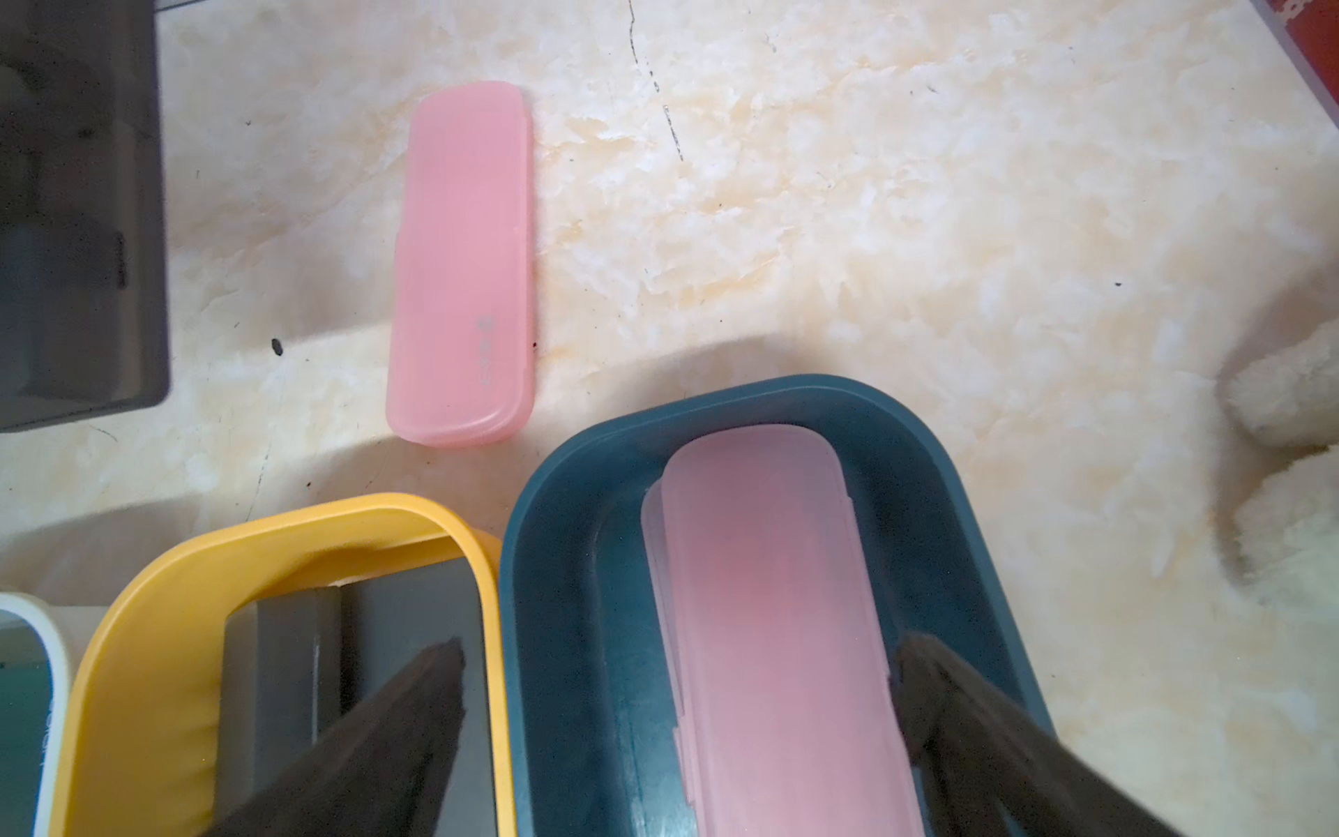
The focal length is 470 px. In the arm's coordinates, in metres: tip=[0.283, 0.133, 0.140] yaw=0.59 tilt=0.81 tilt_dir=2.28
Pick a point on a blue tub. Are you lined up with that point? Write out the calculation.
Blue tub: at (558, 552)
Going straight down, the gripper lands at: (715, 639)
Offset right in the image ≈ -0.067 m
Offset up in the image ≈ 0.031 m
Image right, in the arm's axes = (cos(yaw), sin(yaw)) = (cos(0.59), sin(0.59)) = (0.831, 0.556)
Image up, in the arm's axes = (-sin(yaw), cos(yaw)) = (-0.556, 0.831)
Move = offset right · image right + offset up · image up = -0.067 · (0.831, 0.556) + 0.031 · (-0.556, 0.831) = (-0.073, -0.011) m
Goal = tip + move = (0.283, 0.133) + (-0.073, -0.011) = (0.210, 0.122) m
Distance to move = √((-0.073)² + (-0.011)²) = 0.074 m
Lined up (within 0.02 m)? 0.074 ≥ 0.02, so no
